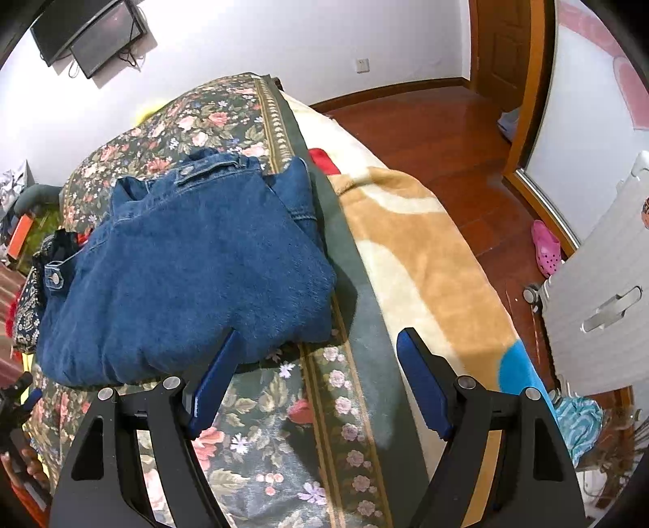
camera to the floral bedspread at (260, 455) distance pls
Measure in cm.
13.4 centimeters.
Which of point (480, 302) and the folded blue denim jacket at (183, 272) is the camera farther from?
The folded blue denim jacket at (183, 272).
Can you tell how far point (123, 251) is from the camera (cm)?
21.4 centimeters.
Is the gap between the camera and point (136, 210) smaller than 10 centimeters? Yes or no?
No.
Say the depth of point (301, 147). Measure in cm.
36.8 centimeters.
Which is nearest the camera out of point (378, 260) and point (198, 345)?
Point (198, 345).
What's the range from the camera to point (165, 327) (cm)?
15.7 centimeters.
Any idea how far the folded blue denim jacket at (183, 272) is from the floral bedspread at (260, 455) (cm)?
15.0 centimeters.
